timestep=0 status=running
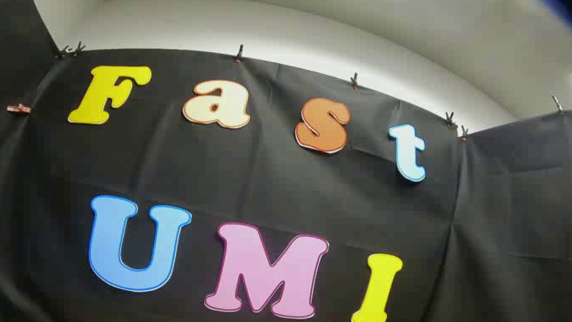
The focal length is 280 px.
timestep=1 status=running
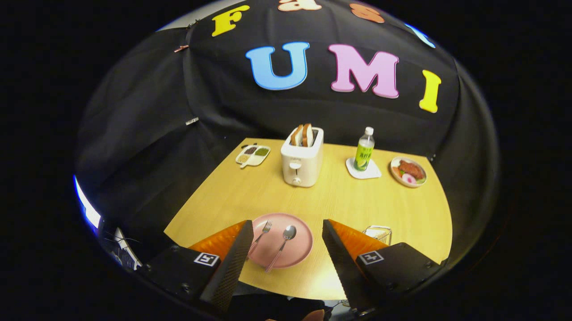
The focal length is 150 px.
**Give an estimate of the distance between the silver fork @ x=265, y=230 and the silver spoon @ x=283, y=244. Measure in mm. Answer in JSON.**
{"value_mm": 79}

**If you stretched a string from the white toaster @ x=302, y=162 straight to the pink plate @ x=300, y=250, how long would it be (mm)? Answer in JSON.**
{"value_mm": 308}

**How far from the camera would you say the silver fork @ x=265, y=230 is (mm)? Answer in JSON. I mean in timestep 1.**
{"value_mm": 403}

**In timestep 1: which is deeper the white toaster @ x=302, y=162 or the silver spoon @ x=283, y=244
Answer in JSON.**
{"value": "white toaster"}

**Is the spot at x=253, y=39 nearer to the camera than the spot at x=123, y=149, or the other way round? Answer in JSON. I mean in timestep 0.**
{"value": "spot at x=123, y=149"}

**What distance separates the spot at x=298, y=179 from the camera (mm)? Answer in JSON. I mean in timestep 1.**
{"value_mm": 526}

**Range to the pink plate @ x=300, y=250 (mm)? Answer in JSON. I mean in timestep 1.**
{"value_mm": 339}

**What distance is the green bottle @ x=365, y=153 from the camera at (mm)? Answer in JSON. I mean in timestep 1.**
{"value_mm": 492}

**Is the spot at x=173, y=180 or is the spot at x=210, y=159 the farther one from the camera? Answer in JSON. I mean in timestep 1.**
{"value": "spot at x=210, y=159"}

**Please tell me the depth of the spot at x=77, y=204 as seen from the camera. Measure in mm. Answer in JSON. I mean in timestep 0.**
{"value_mm": 705}

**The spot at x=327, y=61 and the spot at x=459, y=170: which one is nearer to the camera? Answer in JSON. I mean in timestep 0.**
{"value": "spot at x=459, y=170"}

